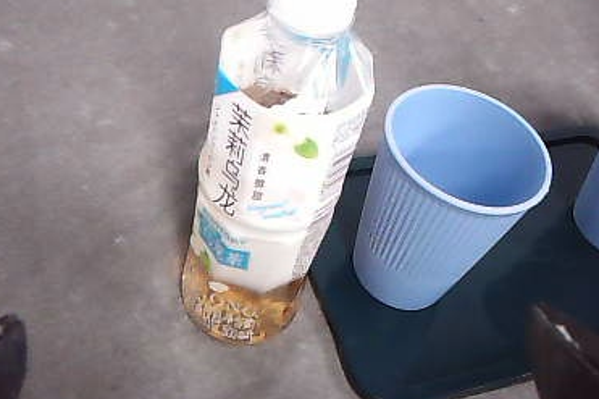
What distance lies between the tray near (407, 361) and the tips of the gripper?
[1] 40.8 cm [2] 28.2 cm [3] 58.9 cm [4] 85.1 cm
[2] 28.2 cm
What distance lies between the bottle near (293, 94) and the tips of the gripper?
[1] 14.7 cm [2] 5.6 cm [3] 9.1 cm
[1] 14.7 cm
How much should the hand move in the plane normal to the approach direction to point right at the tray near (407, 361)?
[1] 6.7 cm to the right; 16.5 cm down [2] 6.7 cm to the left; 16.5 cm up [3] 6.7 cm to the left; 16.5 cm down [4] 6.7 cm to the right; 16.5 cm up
[1] 6.7 cm to the right; 16.5 cm down
